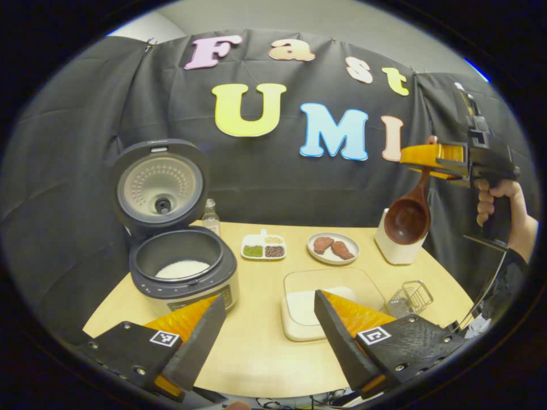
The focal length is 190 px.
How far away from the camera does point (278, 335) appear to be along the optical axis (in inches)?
11.83

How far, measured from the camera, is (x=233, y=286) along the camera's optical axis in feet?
1.124

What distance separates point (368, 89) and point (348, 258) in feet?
3.296

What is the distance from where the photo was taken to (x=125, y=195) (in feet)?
1.044

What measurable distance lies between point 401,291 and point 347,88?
1.048 meters

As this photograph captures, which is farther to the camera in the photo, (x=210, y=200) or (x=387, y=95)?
(x=387, y=95)

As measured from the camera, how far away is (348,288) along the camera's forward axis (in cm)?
43.9

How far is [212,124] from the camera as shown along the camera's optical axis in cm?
75.6

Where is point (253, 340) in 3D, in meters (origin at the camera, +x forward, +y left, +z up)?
(0.281, 0.039, -0.327)

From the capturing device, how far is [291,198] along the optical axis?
92.1cm

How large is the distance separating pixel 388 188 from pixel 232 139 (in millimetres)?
927

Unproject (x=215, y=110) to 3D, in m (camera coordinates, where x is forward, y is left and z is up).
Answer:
(0.728, 0.271, 0.517)

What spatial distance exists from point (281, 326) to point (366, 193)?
2.911 feet

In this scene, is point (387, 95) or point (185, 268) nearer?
point (185, 268)

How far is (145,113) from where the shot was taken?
66.6cm

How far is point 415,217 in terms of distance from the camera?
0.194m
